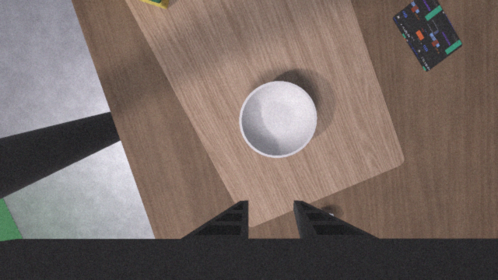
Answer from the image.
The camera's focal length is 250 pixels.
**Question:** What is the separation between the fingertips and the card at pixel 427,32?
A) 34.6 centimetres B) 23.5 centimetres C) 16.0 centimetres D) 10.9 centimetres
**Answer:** A

